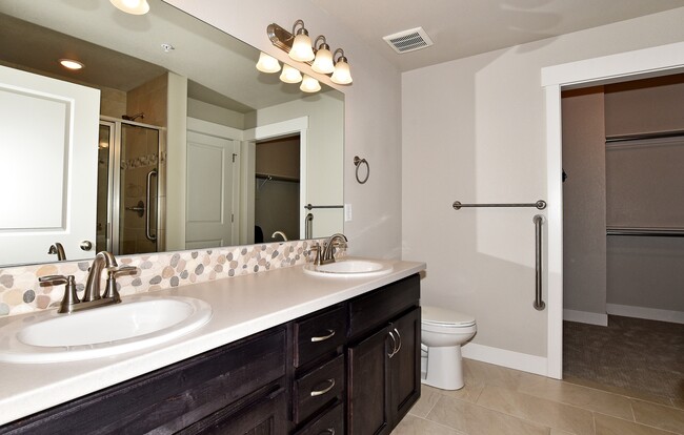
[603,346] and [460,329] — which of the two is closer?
[460,329]

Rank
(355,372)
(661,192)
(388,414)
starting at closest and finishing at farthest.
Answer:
1. (355,372)
2. (388,414)
3. (661,192)

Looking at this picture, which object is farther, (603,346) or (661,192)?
(661,192)

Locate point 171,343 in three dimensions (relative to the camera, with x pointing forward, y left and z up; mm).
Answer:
(773, 374, -275)

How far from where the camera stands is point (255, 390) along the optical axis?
969mm

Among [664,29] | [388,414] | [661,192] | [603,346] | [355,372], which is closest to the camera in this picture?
[355,372]

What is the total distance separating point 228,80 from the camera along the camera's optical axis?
5.46ft

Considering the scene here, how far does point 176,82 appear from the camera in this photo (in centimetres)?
143

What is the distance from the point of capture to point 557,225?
2404 mm

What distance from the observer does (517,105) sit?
8.46 feet

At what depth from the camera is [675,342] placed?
9.89 ft

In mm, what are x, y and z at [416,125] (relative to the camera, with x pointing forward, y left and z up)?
(3010, -632, 785)

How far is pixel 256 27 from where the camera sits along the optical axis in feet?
5.60

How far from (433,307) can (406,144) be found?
137 cm

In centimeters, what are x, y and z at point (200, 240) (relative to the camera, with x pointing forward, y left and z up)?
(149, 60, -10)

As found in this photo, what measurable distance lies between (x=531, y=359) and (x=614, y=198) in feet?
7.78

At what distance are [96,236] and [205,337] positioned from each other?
0.64 m

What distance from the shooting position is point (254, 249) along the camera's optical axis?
171 centimetres

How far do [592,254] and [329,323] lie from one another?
340cm

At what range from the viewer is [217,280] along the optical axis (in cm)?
151

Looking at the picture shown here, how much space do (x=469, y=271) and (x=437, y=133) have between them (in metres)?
1.15

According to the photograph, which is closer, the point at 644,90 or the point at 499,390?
the point at 499,390

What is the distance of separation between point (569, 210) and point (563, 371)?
1837mm
